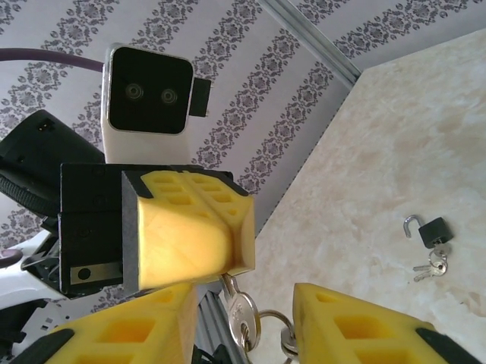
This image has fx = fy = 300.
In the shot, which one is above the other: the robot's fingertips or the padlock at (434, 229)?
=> the padlock at (434, 229)
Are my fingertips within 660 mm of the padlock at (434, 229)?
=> yes
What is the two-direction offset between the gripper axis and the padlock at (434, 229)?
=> 234 mm right, 133 mm down
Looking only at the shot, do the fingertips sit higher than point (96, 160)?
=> no
